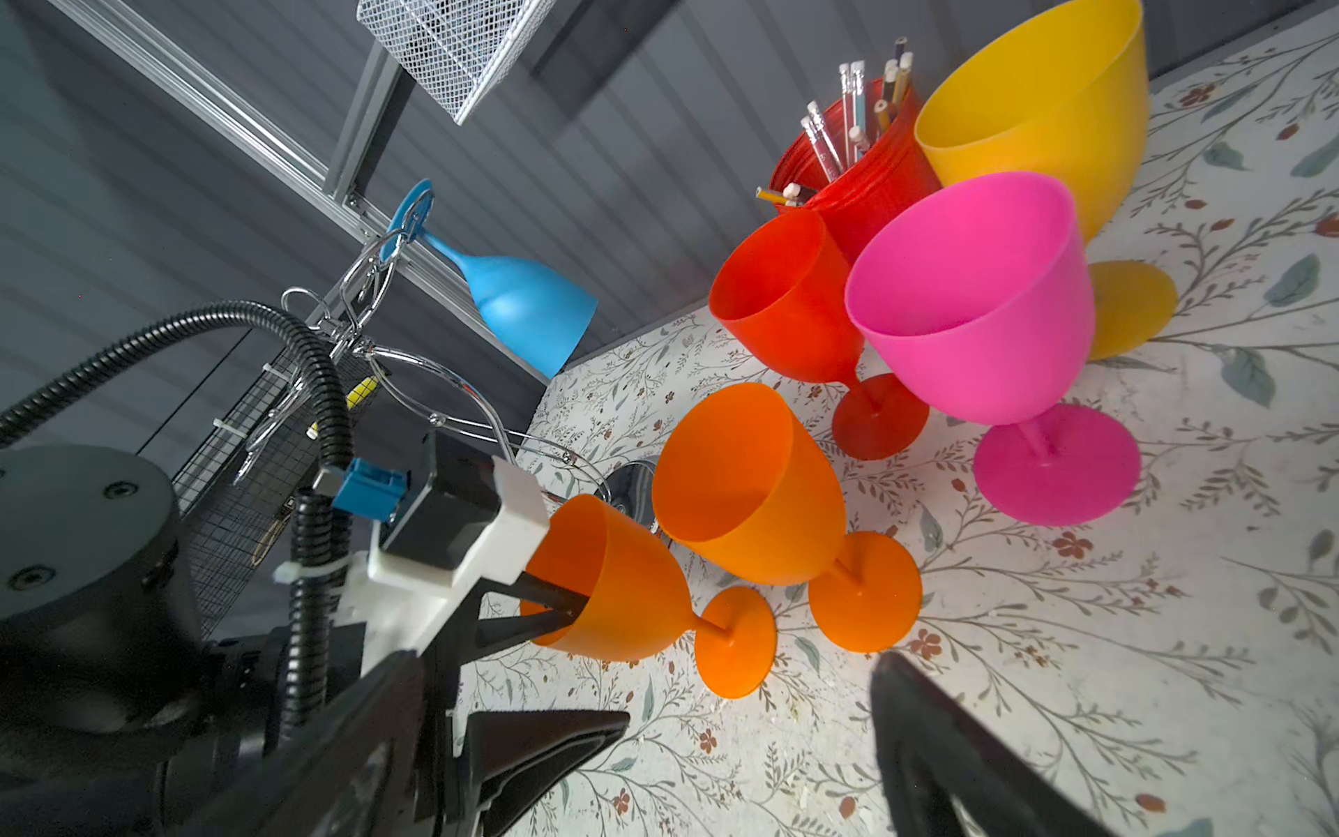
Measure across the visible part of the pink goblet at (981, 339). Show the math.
Real size ~ 18.4 cm
Edge pixels: (943, 190), (1029, 522)
Apparent size = sqrt((1029 - 943)**2 + (522 - 190)**2) = 343 px
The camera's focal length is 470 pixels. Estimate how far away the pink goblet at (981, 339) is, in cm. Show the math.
Distance = focal length * real size / apparent size = 470 * 18.4 / 343 = 25.2 cm
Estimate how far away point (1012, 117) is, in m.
0.256
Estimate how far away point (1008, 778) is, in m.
0.063
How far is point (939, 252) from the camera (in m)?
0.229
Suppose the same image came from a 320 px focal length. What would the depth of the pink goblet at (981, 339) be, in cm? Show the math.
Distance = focal length * real size / apparent size = 320 * 18.4 / 343 = 17.2 cm
